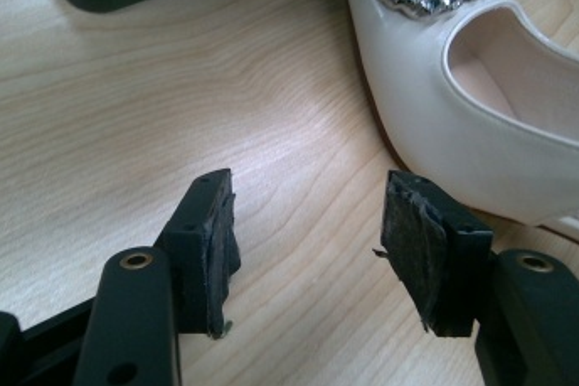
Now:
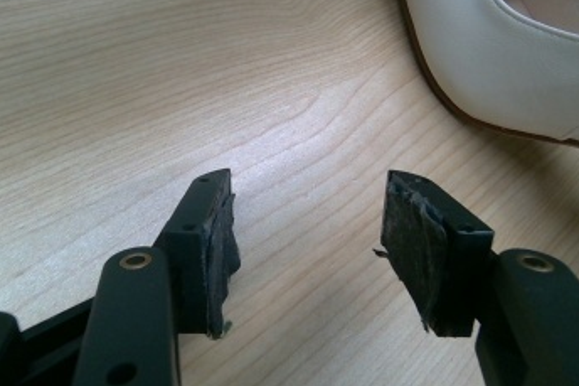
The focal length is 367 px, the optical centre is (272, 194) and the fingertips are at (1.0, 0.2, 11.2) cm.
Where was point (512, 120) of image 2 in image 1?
[479, 201]
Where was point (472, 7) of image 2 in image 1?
[430, 91]
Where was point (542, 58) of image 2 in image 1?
[503, 147]
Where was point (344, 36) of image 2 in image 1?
[302, 115]
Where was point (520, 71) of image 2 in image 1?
[482, 157]
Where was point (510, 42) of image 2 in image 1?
[470, 129]
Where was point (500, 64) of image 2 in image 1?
[461, 149]
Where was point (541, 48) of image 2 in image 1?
[500, 136]
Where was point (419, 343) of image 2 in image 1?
out of view
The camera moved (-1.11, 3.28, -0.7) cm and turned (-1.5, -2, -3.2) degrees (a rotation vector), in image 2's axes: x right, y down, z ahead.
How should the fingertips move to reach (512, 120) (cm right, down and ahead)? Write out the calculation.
Same point in image 1: (479, 201)
Lens distortion: small
Corrected for the turn = (479, 201) rotated by (1.5, 2, 3.2) degrees = (496, 204)
Disparity in y = 204 - 120 = 84 px
Pixels from centre = 204 - 194 = 10 px
Depth = (focal length * move down - pixels from centre * move ahead) / disparity = (367 * 3.28 - 10 * (-0.7)) / 84 = (1203.76 - (-7)) / 84 = 1210.76 / 84 = 14.4 cm
Right of the camera = (x - centre x) * depth / focal length = (512 - 272) * 14.4 / 367 = 9.4 cm
Down from the camera = (y - centre y) * depth / focal length = (120 - 194) * 14.4 / 367 = -2.9 cm
Offset = (right, down, depth) - fingertips = (9.4, -2.9, 14.4) - (1.0, 0.2, 11.2) = (8.4, -3.1, 3.2) cm
Between the fingers? no
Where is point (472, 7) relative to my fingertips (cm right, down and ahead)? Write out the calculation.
Same point in image 1: (430, 91)
Lens distortion: small
Corrected for the turn = (430, 91) rotated by (1.5, 2, 3.2) degrees = (453, 88)
Disparity in y = 88 - 7 = 81 px
Pixels from centre = 88 - 194 = -106 px
Depth = (focal length * move down - pixels from centre * move ahead) / disparity = (367 * 3.28 - (-106) * (-0.7)) / 81 = (1203.76 - 74.2) / 81 = 1129.56 / 81 = 13.9 cm
Right of the camera = (x - centre x) * depth / focal length = (472 - 272) * 13.9 / 367 = 7.6 cm
Down from the camera = (y - centre y) * depth / focal length = (7 - 194) * 13.9 / 367 = -7.1 cm
Offset = (right, down, depth) - fingertips = (7.6, -7.1, 13.9) - (1.0, 0.2, 11.2) = (6.6, -7.3, 2.7) cm
Between the fingers? no
